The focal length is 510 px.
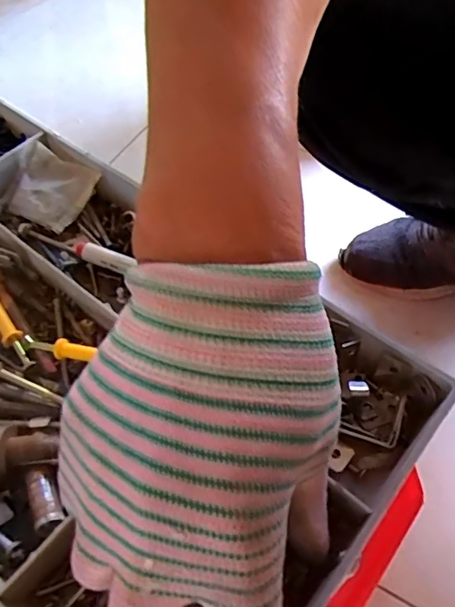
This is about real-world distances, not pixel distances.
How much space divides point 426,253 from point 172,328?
507 millimetres

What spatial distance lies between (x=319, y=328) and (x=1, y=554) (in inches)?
7.07

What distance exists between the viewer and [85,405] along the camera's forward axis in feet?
0.60

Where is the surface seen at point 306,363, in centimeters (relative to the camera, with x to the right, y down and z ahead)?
(2.6, 2.0, 17.2)

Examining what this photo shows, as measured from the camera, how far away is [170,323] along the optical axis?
17.2cm

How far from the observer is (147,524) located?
0.524ft

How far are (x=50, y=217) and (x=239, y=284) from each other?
0.739 feet

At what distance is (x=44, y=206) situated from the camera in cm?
34.8

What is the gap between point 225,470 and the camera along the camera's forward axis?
0.15 metres

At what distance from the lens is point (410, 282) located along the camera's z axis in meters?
0.62

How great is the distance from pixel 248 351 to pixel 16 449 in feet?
0.49

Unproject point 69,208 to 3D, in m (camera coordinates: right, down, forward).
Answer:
(-0.108, -0.064, 0.350)

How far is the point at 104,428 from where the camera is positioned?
6.80 inches

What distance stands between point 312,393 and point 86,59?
0.98m

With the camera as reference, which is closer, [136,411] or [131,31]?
[136,411]

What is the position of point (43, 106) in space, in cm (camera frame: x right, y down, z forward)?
(-32.4, -34.6, 90.4)

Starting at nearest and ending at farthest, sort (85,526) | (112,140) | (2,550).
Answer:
(85,526) → (2,550) → (112,140)

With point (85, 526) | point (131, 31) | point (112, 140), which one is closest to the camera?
point (85, 526)

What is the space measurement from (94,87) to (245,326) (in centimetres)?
89.1

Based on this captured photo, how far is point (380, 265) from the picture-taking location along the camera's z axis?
0.62 m

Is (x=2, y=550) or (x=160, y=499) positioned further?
(x=2, y=550)

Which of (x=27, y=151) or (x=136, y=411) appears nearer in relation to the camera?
(x=136, y=411)

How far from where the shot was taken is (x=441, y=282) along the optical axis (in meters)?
0.61
